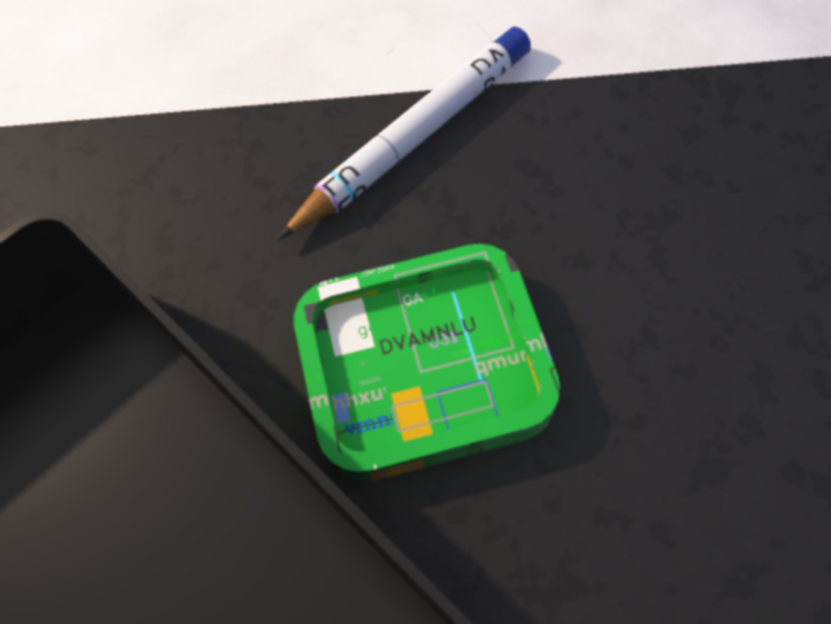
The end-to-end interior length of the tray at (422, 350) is 7.3 cm.
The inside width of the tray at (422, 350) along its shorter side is 6.2 cm.
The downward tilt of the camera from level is 64 deg.
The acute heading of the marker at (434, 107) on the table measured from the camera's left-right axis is 45 deg.
